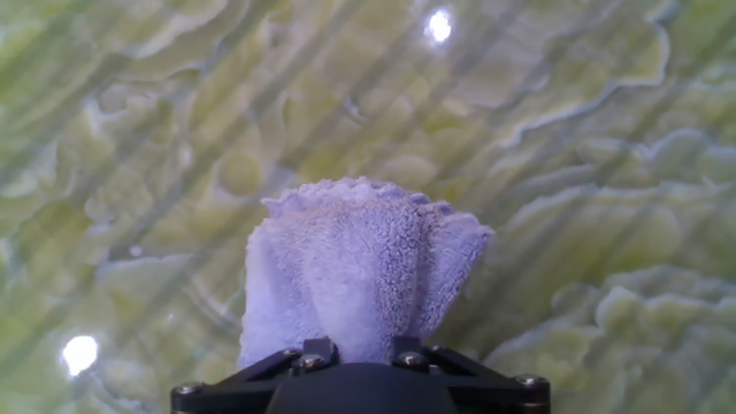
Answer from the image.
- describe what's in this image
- A black gripper holds a bunched-up pale lavender cloth over a glossy yellow-green and white marbled surface with bright light reflections.
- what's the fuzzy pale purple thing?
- A towel or cloth
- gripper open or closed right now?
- Closed on something
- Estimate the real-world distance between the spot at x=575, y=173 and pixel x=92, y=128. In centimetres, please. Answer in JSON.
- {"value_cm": 31.5}
